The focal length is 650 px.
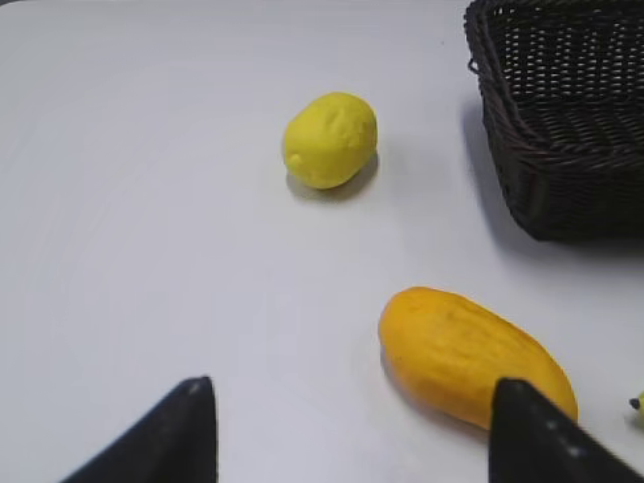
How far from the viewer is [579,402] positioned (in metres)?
0.37

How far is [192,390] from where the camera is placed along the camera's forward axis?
0.355ft

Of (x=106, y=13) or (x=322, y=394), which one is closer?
(x=322, y=394)

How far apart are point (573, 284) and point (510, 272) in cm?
4.0

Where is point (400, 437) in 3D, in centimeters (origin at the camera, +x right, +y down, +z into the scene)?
(4.3, 10.7, 35.4)

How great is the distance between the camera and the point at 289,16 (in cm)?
64.4

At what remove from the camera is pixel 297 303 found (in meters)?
0.41

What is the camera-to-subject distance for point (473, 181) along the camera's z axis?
48.9 cm

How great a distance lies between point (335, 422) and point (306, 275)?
10.6 cm

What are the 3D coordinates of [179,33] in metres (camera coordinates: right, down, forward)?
(-0.134, -0.195, 0.623)

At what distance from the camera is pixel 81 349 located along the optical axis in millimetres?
393

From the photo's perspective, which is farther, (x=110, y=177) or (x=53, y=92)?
(x=53, y=92)

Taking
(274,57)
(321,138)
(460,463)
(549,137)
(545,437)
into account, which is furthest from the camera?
(274,57)

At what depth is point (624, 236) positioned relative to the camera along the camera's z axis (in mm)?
444

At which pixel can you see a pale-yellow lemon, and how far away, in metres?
[329, 138], 0.441 metres

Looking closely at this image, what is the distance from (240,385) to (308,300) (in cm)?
7.1

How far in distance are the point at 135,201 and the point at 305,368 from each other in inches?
7.35

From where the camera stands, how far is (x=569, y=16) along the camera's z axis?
490mm
